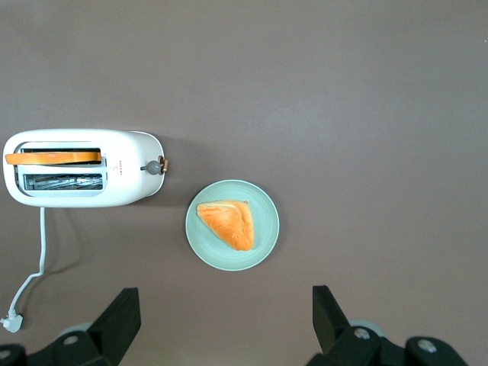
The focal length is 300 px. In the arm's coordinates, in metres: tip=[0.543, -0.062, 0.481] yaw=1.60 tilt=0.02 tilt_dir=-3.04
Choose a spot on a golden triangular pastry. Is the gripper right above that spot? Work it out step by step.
Golden triangular pastry: pixel (227, 224)
Where the gripper would land: (244, 184)
Gap right in the image ≈ -0.034 m
Gap up in the image ≈ -0.077 m
Image right, in the arm's axes = (cos(yaw), sin(yaw)) = (cos(1.60), sin(1.60)) = (-0.029, 1.000)
Image up, in the arm's axes = (-sin(yaw), cos(yaw)) = (-1.000, -0.029)
Move = gap right · image right + gap up · image up = -0.034 · (-0.029, 1.000) + (-0.077) · (-1.000, -0.029) = (0.078, -0.032) m
New position = tip + move = (0.543, -0.062) + (0.078, -0.032) = (0.621, -0.094) m
Length of the move = √(0.078² + (-0.032)²) = 0.084 m
Lined up (within 0.02 m)? 0.084 ≥ 0.02, so no
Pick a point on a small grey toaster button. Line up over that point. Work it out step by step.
Small grey toaster button: pixel (155, 166)
Where the gripper would land: (244, 184)
Gap right in the image ≈ -0.147 m
Gap up in the image ≈ 0.047 m
Image right, in the arm's axes = (cos(yaw), sin(yaw)) = (cos(1.60), sin(1.60)) = (-0.029, 1.000)
Image up, in the arm's axes = (-sin(yaw), cos(yaw)) = (-1.000, -0.029)
Move = gap right · image right + gap up · image up = -0.147 · (-0.029, 1.000) + 0.047 · (-1.000, -0.029) = (-0.043, -0.148) m
New position = tip + move = (0.543, -0.062) + (-0.043, -0.148) = (0.500, -0.210) m
Length of the move = √((-0.043)² + (-0.148)²) = 0.154 m
Lined up already (within 0.02 m)? 0.154 ≥ 0.02, so no
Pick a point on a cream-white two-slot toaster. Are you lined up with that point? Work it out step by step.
Cream-white two-slot toaster: pixel (126, 168)
Where the gripper would land: (244, 184)
Gap right in the image ≈ -0.185 m
Gap up in the image ≈ 0.047 m
Image right, in the arm's axes = (cos(yaw), sin(yaw)) = (cos(1.60), sin(1.60)) = (-0.029, 1.000)
Image up, in the arm's axes = (-sin(yaw), cos(yaw)) = (-1.000, -0.029)
Move = gap right · image right + gap up · image up = -0.185 · (-0.029, 1.000) + 0.047 · (-1.000, -0.029) = (-0.042, -0.186) m
New position = tip + move = (0.543, -0.062) + (-0.042, -0.186) = (0.501, -0.248) m
Length of the move = √((-0.042)² + (-0.186)²) = 0.191 m
Lined up (within 0.02 m)? 0.191 ≥ 0.02, so no
